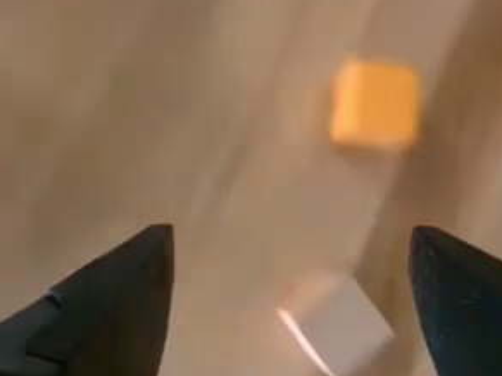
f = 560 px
Q1. What width must the gripper clear to close on the pale cube (metres)?
A1. 0.031 meters

Q2. the depth at the pale cube (metres)?
A2. 0.210 meters

